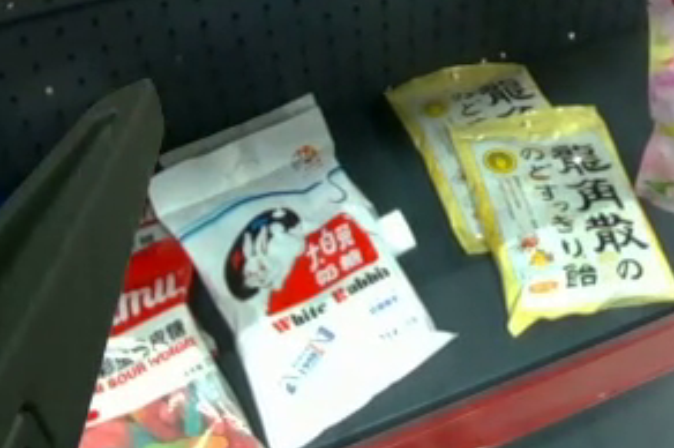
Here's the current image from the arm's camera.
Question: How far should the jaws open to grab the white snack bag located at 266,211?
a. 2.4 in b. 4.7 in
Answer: b. 4.7 in

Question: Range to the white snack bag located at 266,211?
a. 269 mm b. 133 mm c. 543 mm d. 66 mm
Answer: c. 543 mm

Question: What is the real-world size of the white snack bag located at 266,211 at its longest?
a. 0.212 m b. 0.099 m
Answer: a. 0.212 m

